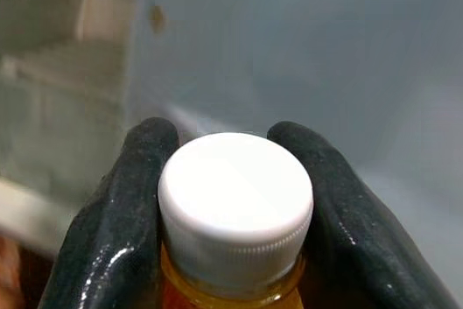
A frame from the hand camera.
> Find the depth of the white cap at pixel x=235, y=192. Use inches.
2.5 in.
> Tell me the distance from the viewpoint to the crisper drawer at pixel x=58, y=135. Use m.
0.598 m.
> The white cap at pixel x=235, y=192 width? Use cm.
2.6 cm.
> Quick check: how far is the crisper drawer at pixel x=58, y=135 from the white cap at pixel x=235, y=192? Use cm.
58.7 cm.
